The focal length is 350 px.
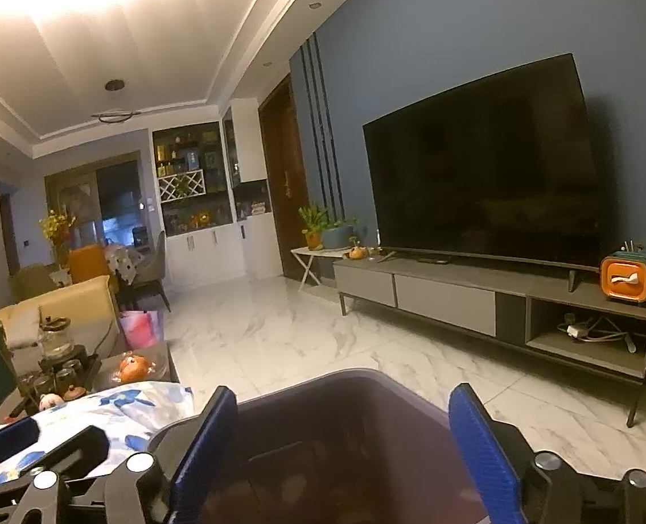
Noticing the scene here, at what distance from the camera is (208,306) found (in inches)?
137.63

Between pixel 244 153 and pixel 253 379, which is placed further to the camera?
pixel 244 153

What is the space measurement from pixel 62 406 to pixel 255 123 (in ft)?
14.830

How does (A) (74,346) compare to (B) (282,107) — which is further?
(B) (282,107)

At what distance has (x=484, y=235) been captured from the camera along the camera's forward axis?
59.34 inches

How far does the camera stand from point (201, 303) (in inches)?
142.05

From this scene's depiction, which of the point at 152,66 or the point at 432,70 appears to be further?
the point at 152,66

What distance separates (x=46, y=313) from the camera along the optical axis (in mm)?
1689

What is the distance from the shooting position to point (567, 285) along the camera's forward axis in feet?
3.508

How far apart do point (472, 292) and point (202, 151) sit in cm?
448.3

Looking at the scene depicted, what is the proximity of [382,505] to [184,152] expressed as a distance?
5.145 metres

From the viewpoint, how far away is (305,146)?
332.4 cm

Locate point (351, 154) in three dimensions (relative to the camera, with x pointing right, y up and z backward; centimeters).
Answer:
(21.4, 84.5, -267.4)

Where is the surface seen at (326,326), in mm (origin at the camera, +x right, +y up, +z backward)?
(25, -419, -2267)

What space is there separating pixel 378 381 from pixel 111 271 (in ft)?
10.913

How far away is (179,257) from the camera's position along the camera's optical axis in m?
4.678

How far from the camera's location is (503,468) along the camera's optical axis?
0.067 metres

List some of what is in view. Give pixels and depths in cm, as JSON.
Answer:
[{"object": "purple bin", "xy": [344, 382], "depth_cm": 32.3}]
